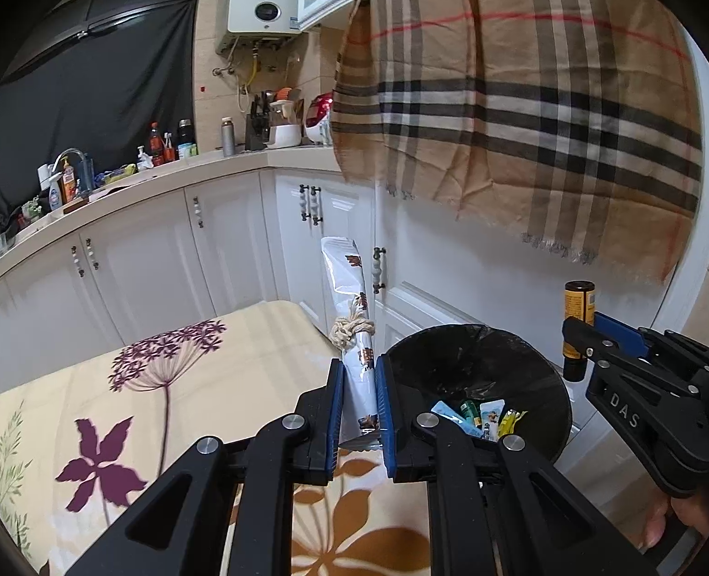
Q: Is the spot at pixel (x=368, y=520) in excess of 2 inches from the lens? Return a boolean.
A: True
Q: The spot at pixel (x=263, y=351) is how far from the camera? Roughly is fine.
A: It's about 11 inches away.
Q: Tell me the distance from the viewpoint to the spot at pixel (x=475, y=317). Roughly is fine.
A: Roughly 19 inches from the viewpoint.
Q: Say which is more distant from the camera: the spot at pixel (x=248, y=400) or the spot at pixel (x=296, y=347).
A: Looks like the spot at pixel (x=296, y=347).
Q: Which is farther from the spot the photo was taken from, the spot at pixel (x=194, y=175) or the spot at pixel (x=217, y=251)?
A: The farther one is the spot at pixel (x=217, y=251).
